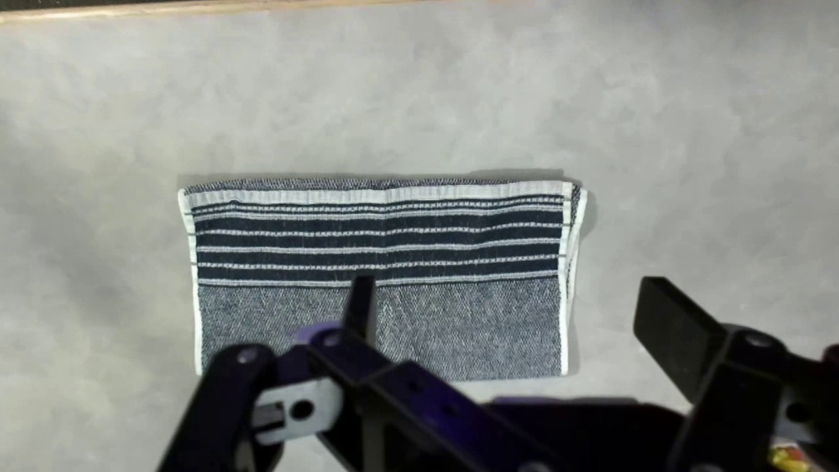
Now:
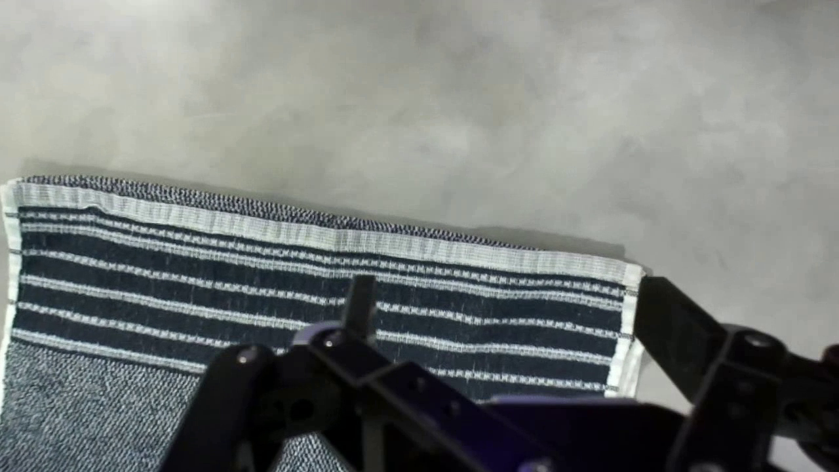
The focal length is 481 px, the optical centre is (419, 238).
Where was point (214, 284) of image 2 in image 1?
[315, 234]
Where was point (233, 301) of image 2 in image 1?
[328, 242]
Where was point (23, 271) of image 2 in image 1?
[198, 244]
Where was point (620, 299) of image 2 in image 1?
[561, 204]
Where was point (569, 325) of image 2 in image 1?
[532, 223]
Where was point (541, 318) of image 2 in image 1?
[515, 222]
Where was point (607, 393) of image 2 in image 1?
[559, 260]
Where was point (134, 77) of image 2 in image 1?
[236, 112]
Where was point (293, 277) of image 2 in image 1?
[362, 222]
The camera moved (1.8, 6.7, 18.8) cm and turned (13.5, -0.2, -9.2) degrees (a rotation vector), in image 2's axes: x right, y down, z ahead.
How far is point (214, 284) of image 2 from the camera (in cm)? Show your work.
Match in image 1: (315, 234)
Lens distortion: small
With the camera's turn undone = (315, 234) rotated by (-13.5, 0.2, 9.2) degrees = (307, 332)
Shift in x = 307 - 214 = 93 px
Pixels from centre = 307 - 419 = -112 px
Depth = (focal length * move right - pixels from centre * move ahead) / shift = (481 * 1.8 - (-112) * 18.8) / 93 = (865.8 - (-2105.6)) / 93 = 2971.4 / 93 = 32.0 cm
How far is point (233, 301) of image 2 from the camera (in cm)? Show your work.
Match in image 1: (328, 242)
Lens distortion: small
With the camera's turn undone = (328, 242) rotated by (-13.5, 0.2, 9.2) degrees = (319, 342)
Shift in x = 319 - 233 = 86 px
Pixels from centre = 319 - 419 = -100 px
Depth = (focal length * move right - pixels from centre * move ahead) / shift = (481 * 1.8 - (-100) * 18.8) / 86 = (865.8 - (-1880)) / 86 = 2745.8 / 86 = 31.9 cm
